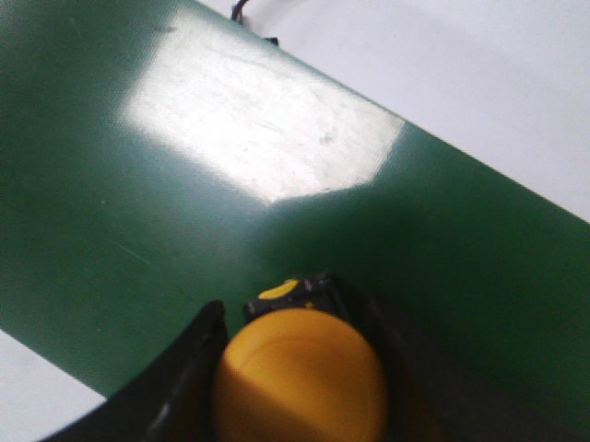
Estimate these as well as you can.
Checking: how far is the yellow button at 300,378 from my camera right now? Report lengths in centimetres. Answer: 9.1
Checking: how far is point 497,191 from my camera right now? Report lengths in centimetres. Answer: 16.1
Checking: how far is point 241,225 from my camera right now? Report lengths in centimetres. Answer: 16.8
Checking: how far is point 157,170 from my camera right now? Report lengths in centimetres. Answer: 17.0
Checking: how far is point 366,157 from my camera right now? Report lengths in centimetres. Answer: 16.5
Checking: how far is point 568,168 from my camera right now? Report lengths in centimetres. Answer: 22.7
